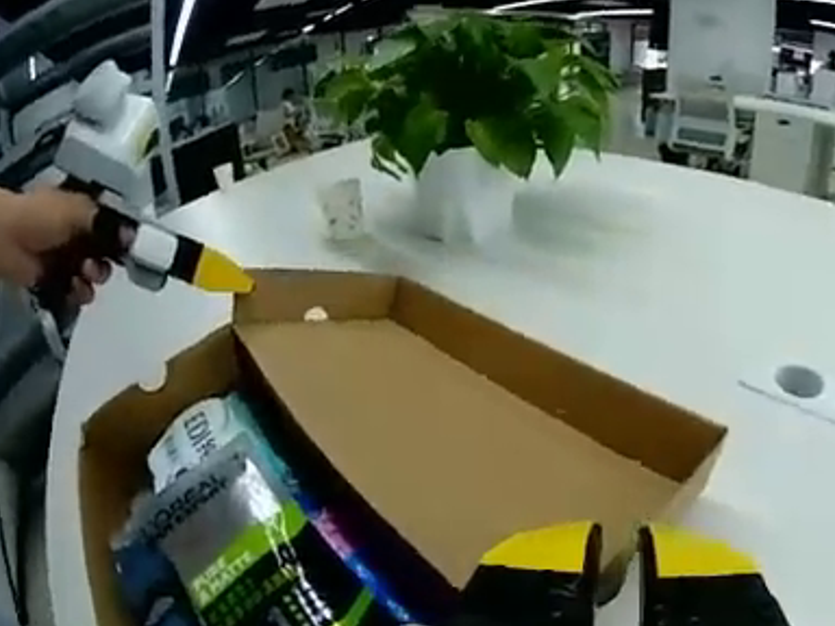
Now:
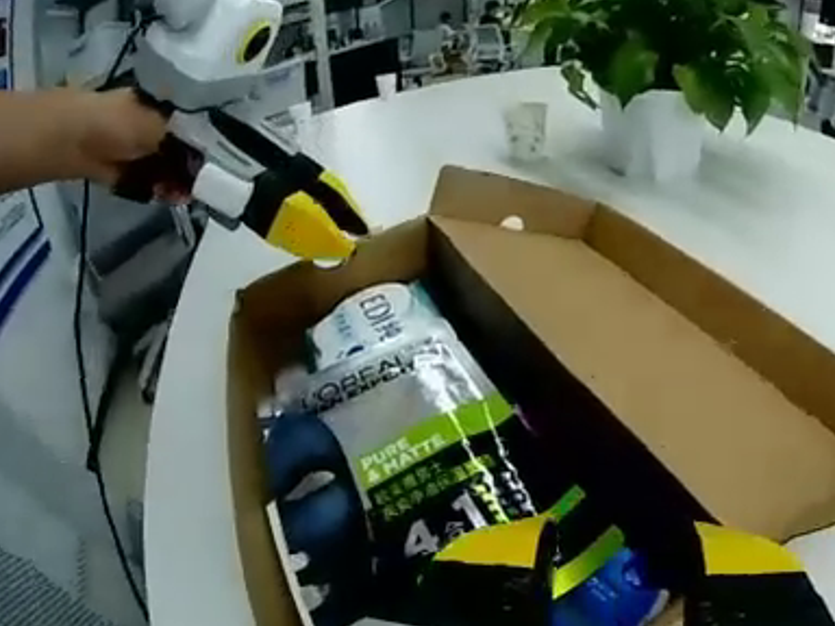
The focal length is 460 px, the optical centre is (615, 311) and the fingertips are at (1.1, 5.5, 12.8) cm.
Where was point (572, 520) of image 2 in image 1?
[367, 618]
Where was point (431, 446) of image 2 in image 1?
[243, 563]
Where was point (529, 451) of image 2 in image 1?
[324, 556]
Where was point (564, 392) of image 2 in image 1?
[346, 493]
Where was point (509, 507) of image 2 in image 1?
[313, 615]
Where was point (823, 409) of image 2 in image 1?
[640, 450]
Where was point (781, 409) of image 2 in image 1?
[596, 459]
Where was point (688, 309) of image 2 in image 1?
[496, 374]
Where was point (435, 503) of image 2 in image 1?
[254, 617]
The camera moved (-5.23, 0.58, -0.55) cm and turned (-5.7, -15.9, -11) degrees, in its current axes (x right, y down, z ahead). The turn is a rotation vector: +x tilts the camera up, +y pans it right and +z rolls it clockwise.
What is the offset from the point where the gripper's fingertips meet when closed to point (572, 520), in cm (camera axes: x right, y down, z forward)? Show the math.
Match in image 1: (367, 618)
Lens distortion: too large to triangulate
Depth by eye ~ 15.4 cm
Right of the camera ~ -1.5 cm
Down from the camera ~ 7.6 cm
Offset = (right, down, depth) - fingertips = (-1.5, 7.6, 15.4) - (1.1, 5.5, 12.8) = (-2.6, 2.1, 2.6) cm
Between the fingers? no
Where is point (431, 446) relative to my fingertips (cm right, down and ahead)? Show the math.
Match in image 1: (243, 563)
Lens distortion: too large to triangulate
Depth by eye ~ 17.5 cm
Right of the camera ~ -7.7 cm
Down from the camera ~ 5.7 cm
Offset = (right, down, depth) - fingertips = (-7.7, 5.7, 17.5) - (1.1, 5.5, 12.8) = (-8.8, 0.2, 4.7) cm
Between the fingers? no
